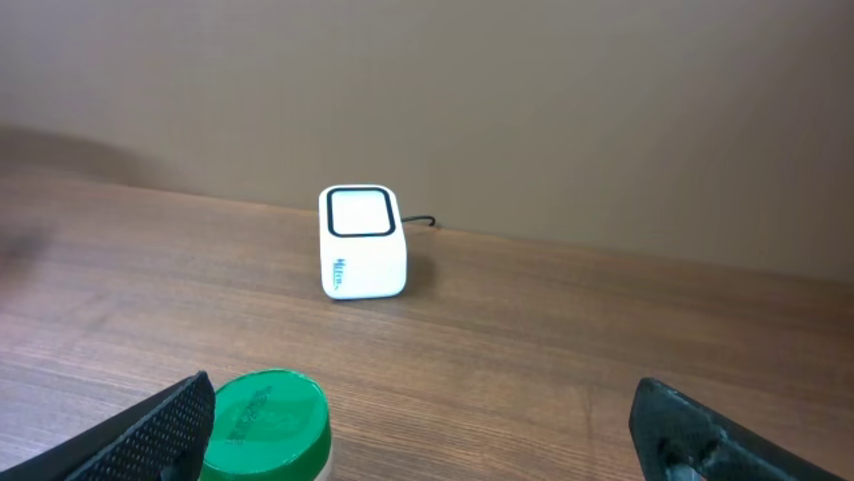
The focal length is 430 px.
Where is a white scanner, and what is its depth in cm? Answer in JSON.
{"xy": [363, 241], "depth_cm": 44.8}
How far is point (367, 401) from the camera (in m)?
0.336
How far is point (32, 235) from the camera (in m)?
0.550
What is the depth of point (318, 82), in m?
0.595
